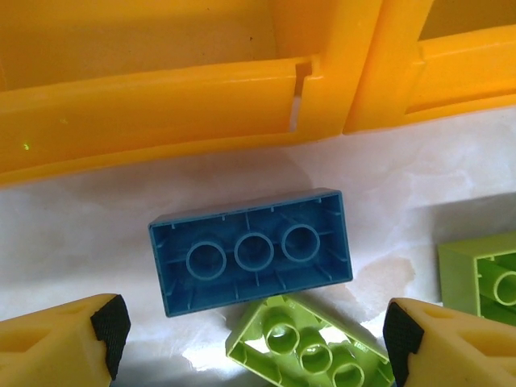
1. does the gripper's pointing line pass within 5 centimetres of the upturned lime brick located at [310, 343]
yes
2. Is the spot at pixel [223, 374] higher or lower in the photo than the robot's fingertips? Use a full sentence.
The spot at pixel [223, 374] is lower in the photo.
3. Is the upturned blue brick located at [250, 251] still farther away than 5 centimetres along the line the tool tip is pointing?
no
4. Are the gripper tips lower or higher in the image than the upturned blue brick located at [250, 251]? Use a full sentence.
In the image, the gripper tips appear lower than the upturned blue brick located at [250, 251].
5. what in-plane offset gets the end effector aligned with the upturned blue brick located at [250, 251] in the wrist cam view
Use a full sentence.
In the wrist camera view, aligning the jaws with the upturned blue brick located at [250, 251] takes a move of 0.2 centimetres left and 0.6 centimetres up.
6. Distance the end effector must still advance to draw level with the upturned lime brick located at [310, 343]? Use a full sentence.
The axial distance from the jaws to the upturned lime brick located at [310, 343] is 1.5 centimetres.
